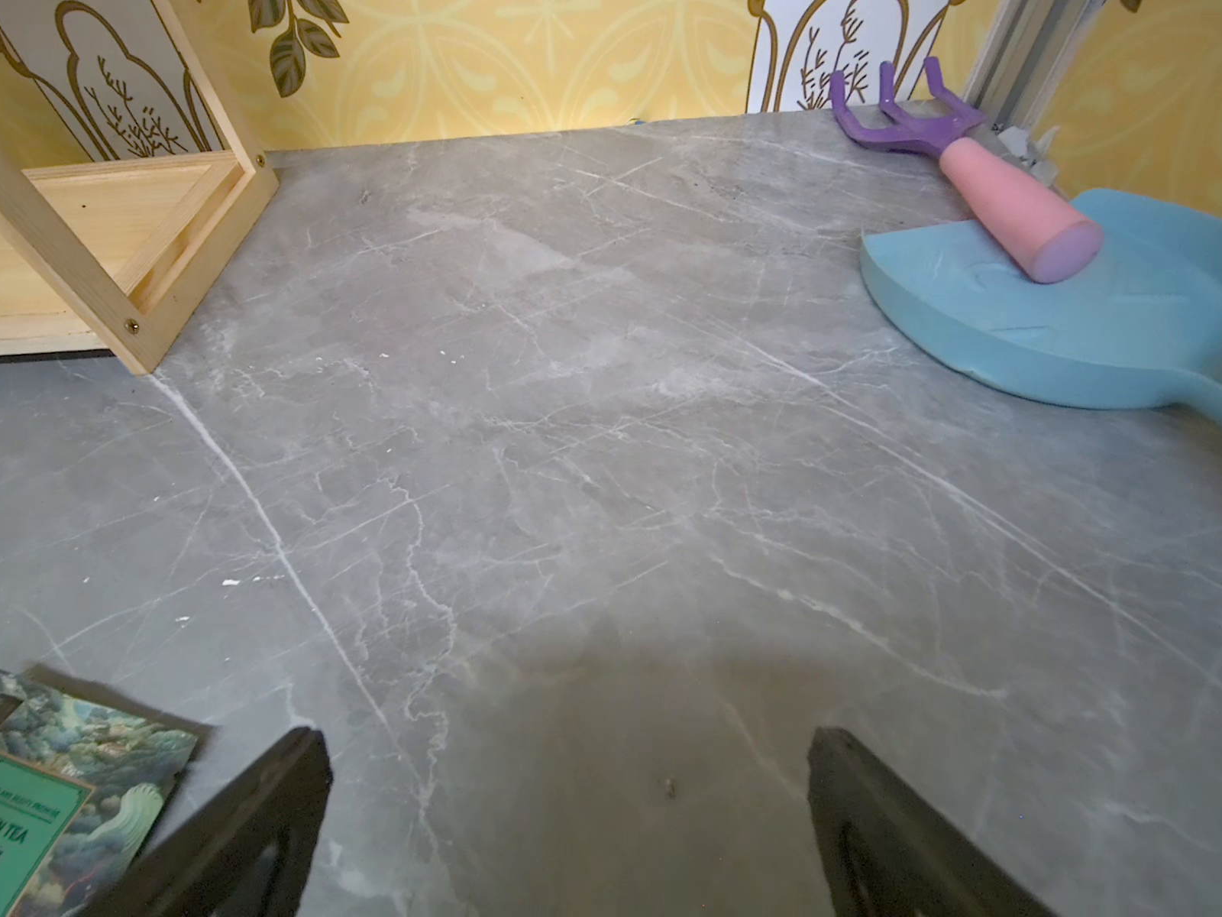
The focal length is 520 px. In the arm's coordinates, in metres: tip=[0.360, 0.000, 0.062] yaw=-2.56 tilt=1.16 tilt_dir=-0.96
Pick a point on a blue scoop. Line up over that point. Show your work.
Blue scoop: at (1117, 318)
Going straight down, the gripper lands at: (577, 809)
Offset right in the picture ≈ 0.219 m
Offset up in the picture ≈ 0.151 m
Picture right, in the arm's axes = (cos(yaw), sin(yaw)) = (cos(-2.56), sin(-2.56)) = (-0.836, -0.549)
Picture up, in the arm's axes = (-sin(yaw), cos(yaw)) = (0.549, -0.836)
Move = offset right * picture right + offset up * picture up = 0.219 * (-0.836, -0.549) + 0.151 * (0.549, -0.836) = (-0.100, -0.246) m
New position = tip + move = (0.360, 0.000) + (-0.100, -0.246) = (0.260, -0.246) m
Distance to move = sqrt((-0.100)^2 + (-0.246)^2) = 0.266 m
Lined up before moving (within 0.02 m)? 0.266 >= 0.02, so no
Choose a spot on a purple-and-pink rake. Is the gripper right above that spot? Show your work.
Purple-and-pink rake: at (1000, 190)
Going straight down, the gripper lands at: (577, 809)
Offset right in the picture ≈ 0.216 m
Offset up in the picture ≈ 0.240 m
Picture right, in the arm's axes = (cos(yaw), sin(yaw)) = (cos(-2.56), sin(-2.56)) = (-0.836, -0.549)
Picture up, in the arm's axes = (-sin(yaw), cos(yaw)) = (0.549, -0.836)
Move = offset right * picture right + offset up * picture up = 0.216 * (-0.836, -0.549) + 0.240 * (0.549, -0.836) = (-0.049, -0.319) m
New position = tip + move = (0.360, 0.000) + (-0.049, -0.319) = (0.311, -0.319) m
Distance to move = sqrt((-0.049)^2 + (-0.319)^2) = 0.323 m
Lined up (within 0.02 m)? 0.323 >= 0.02, so no
